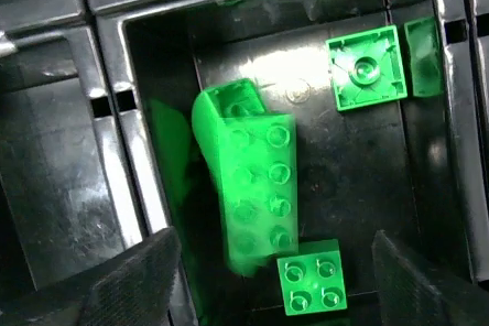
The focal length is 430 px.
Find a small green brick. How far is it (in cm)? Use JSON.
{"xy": [312, 284], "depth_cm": 21.4}
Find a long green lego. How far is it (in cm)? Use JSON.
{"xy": [250, 178], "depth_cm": 19.0}
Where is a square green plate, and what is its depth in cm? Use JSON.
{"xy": [365, 68], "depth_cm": 19.6}
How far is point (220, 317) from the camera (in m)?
0.189
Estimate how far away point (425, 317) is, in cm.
9.5
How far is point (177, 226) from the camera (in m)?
0.160
